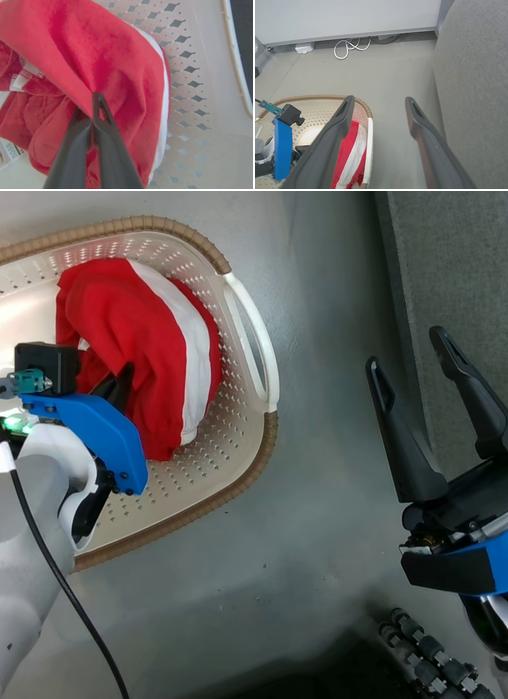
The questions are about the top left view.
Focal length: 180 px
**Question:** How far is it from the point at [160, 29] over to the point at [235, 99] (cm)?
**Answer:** 7.0 cm.

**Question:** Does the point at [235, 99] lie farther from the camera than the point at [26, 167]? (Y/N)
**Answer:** N.

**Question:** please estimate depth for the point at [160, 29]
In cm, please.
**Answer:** 13.5 cm.

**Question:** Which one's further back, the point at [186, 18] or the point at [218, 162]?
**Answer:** The point at [218, 162].

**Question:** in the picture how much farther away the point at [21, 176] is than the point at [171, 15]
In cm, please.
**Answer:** 3.6 cm.

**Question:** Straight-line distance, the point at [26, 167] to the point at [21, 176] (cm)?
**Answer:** 0.9 cm.

